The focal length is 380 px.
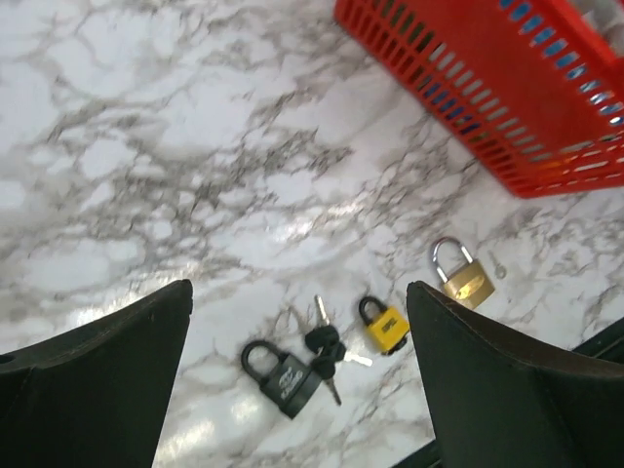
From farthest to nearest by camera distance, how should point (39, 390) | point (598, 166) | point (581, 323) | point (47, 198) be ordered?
point (581, 323) > point (598, 166) > point (47, 198) > point (39, 390)

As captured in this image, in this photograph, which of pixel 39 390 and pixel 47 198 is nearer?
pixel 39 390

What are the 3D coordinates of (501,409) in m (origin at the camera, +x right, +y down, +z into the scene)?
(0.036, 0.033, 0.073)

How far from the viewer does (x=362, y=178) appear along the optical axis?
0.497 metres

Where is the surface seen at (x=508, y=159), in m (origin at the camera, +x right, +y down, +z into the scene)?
(0.258, -0.105, 0.504)

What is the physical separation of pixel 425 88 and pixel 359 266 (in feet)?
0.824

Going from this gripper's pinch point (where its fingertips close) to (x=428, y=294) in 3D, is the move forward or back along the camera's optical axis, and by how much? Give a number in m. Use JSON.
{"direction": "back", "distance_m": 0.028}

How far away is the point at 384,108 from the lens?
0.521m

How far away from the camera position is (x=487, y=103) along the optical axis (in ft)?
1.489

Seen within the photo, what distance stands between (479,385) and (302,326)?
14.79 inches

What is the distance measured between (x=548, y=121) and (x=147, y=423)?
18.41 inches

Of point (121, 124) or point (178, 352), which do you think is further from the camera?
point (121, 124)

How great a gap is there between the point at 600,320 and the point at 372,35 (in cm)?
53.6

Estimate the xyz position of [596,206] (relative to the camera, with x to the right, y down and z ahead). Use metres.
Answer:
(0.453, -0.052, 0.607)

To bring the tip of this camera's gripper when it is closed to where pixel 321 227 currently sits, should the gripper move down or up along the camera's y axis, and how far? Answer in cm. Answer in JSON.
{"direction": "up", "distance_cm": 3.2}

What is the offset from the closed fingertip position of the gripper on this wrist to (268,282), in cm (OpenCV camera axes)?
(-4.7, 3.2, 29.5)

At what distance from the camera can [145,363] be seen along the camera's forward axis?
0.108 meters

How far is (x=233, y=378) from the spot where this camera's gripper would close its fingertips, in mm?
313

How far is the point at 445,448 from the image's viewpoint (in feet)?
0.348

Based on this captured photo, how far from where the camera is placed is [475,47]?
40.1 cm

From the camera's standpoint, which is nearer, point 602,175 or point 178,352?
point 178,352

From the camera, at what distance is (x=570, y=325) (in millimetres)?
560

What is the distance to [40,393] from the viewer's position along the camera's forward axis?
0.221 ft

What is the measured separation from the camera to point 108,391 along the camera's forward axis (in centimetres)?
8.9

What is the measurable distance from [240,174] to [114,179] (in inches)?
5.37

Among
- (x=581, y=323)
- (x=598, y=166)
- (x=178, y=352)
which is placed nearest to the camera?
(x=178, y=352)

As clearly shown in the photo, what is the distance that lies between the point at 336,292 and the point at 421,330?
340 millimetres
